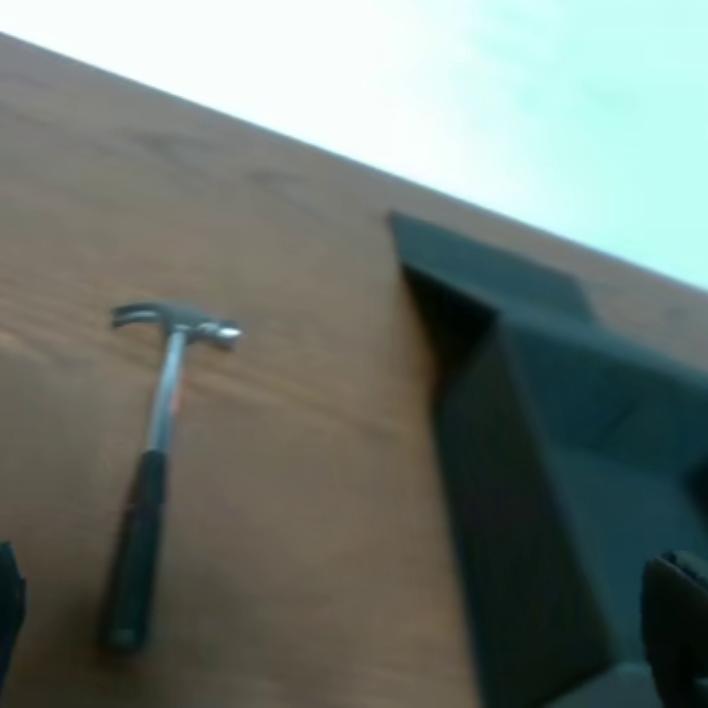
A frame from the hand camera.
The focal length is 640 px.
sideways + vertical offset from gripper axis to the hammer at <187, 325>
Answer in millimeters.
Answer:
79 mm left, then 64 mm down.
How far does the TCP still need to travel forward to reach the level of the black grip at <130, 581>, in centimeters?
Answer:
About 10.2 cm.
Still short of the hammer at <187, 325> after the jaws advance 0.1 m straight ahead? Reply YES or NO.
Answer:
YES.
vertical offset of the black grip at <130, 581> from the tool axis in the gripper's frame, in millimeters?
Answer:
105 mm down.
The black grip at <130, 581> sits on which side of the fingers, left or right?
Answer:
Left.
